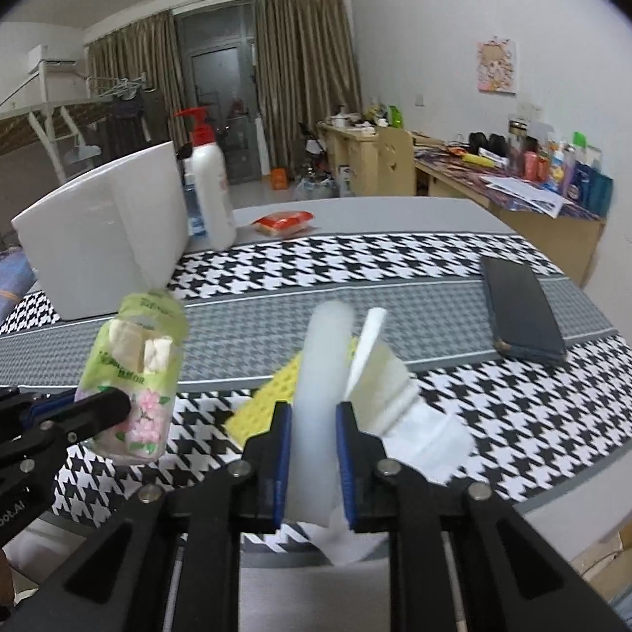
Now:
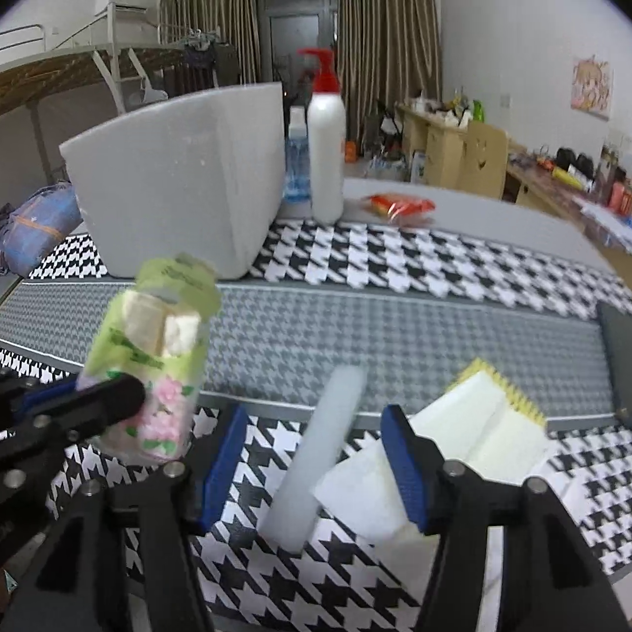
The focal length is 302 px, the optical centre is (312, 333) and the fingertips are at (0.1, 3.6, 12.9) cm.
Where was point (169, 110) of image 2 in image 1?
[82, 185]
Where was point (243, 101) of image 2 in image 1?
[133, 168]
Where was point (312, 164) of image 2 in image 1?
[201, 205]
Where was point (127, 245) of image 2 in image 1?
[70, 294]
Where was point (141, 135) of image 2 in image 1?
[66, 207]
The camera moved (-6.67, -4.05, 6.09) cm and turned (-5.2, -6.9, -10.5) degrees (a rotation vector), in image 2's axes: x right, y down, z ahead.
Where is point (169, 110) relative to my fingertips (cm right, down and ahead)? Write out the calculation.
Match in image 1: (82, 185)
Lens distortion: too large to triangulate
Depth by eye ≈ 14.3 cm
Right of the camera ≈ -9.6 cm
Down from the camera ≈ -14.9 cm
Offset = (right, down, depth) - fingertips = (-9.6, -14.9, 14.3) - (0.1, 3.6, 12.9) = (-9.7, -18.5, 1.4) cm
Between the fingers? no
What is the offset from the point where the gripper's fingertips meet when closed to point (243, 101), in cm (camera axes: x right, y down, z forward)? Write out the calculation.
Match in image 1: (133, 168)
Lens distortion: too large to triangulate
Depth by eye ≈ 17.4 cm
Right of the camera ≈ -5.2 cm
Down from the camera ≈ -17.6 cm
Offset = (right, down, depth) - fingertips = (-5.2, -17.6, 17.4) - (0.1, 3.6, 12.9) = (-5.3, -21.2, 4.5) cm
Between the fingers? no
